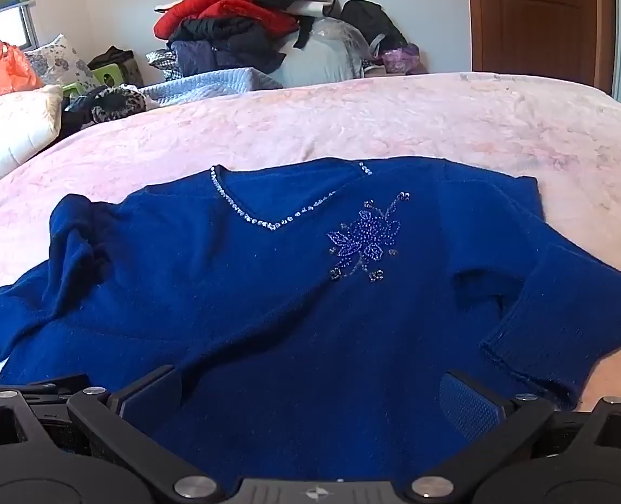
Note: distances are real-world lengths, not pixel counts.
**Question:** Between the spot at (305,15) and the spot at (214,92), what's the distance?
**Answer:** Somewhere around 119 centimetres.

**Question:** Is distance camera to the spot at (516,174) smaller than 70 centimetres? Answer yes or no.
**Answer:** yes

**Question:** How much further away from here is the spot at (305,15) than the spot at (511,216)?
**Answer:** by 157 centimetres

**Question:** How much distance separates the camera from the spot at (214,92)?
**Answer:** Looks like 101 centimetres.

